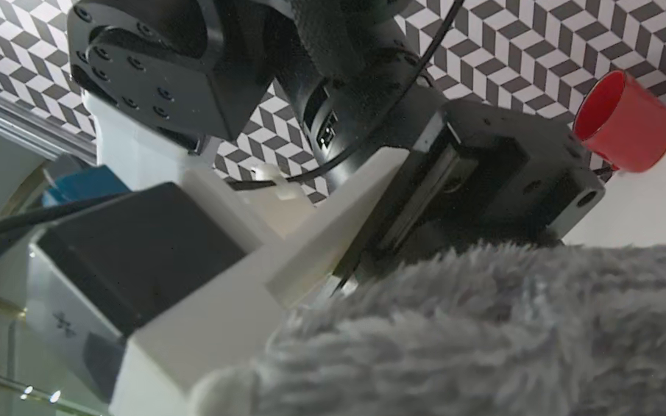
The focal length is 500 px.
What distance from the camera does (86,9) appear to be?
210 millimetres

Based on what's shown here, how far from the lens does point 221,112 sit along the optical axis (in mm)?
218

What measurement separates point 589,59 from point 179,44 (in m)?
0.542

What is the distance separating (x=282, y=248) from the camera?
0.389ft

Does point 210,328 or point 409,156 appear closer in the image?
point 210,328

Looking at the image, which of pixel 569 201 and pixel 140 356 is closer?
pixel 140 356

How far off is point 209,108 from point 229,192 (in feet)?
0.339

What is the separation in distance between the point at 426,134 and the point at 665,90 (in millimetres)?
592

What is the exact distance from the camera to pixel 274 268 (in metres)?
0.114

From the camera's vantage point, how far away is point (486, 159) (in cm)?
14.2

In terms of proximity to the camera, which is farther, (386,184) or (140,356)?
(386,184)

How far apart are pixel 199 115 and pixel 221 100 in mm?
15

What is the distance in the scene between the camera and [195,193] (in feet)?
0.397

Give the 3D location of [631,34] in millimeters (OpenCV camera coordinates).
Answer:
(358, -196, 550)

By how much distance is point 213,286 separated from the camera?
108 mm

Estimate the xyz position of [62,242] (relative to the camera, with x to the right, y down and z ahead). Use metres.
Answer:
(-0.050, 0.006, 0.103)

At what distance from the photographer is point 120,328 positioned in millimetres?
100

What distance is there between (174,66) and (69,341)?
0.123m

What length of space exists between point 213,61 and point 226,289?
0.397 ft

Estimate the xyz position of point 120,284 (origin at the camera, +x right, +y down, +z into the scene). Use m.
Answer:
(-0.040, 0.014, 0.103)

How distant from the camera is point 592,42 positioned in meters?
0.567
